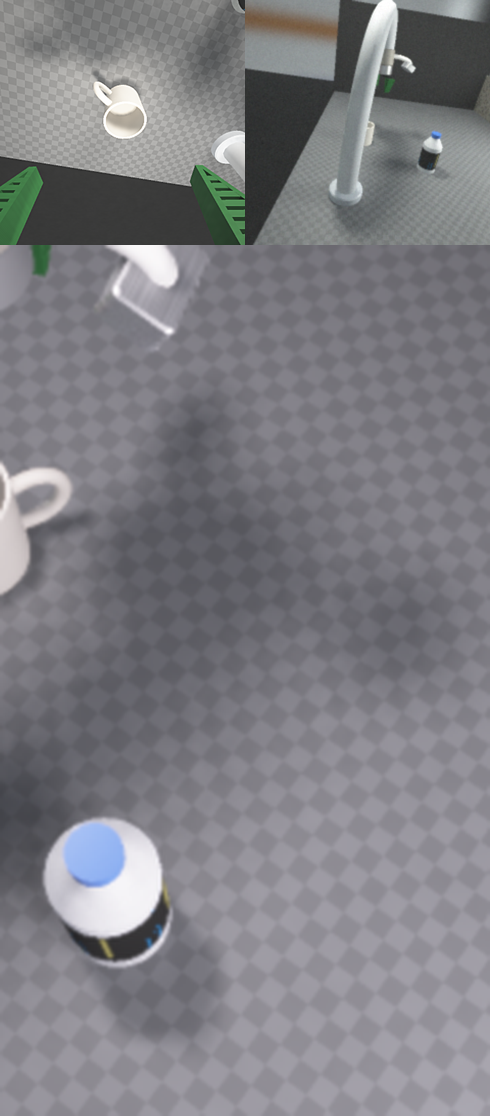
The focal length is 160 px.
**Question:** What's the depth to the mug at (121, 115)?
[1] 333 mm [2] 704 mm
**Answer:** 1

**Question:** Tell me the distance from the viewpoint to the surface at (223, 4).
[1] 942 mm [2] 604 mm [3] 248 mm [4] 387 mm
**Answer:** 3

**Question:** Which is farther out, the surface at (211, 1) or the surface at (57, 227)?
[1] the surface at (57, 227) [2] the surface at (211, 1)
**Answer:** 1

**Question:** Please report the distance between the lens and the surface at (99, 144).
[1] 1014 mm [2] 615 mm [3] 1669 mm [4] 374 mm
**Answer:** 4

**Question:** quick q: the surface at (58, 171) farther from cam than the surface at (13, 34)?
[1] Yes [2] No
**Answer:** 1

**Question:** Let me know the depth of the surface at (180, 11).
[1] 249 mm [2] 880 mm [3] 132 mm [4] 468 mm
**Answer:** 1

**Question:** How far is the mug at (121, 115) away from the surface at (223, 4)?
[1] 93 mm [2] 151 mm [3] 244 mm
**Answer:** 3

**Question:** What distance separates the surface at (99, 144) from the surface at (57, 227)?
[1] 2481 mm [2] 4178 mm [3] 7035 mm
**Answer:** 1

